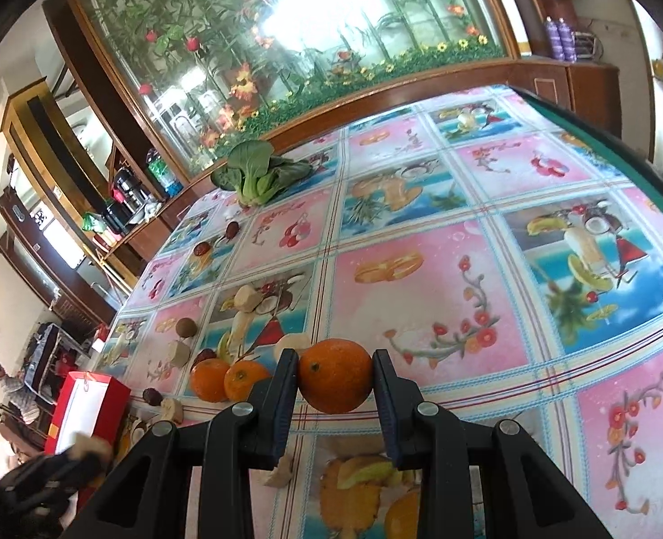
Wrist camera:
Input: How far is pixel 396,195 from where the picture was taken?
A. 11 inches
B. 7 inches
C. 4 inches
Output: A
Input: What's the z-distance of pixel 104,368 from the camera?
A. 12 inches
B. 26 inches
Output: A
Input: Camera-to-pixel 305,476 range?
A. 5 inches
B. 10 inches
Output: A
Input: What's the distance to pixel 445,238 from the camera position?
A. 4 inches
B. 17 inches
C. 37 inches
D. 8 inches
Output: D
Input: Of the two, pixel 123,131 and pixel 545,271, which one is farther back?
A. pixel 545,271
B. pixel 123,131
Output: B
